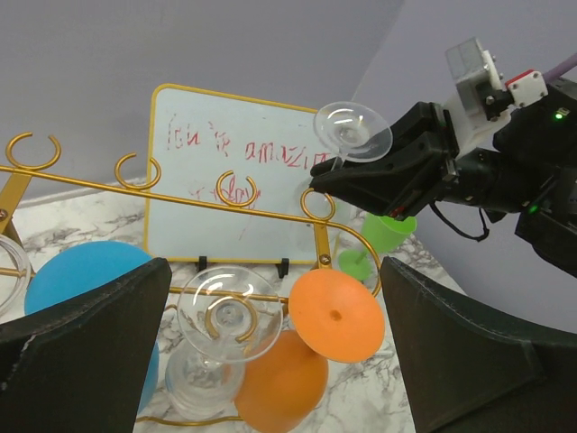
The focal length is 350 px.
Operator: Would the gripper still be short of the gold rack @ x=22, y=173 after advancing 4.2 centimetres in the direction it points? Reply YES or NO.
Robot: YES
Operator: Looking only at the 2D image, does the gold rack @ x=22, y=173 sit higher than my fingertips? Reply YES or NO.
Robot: YES.
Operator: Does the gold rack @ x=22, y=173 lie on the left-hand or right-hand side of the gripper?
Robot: The answer is left.
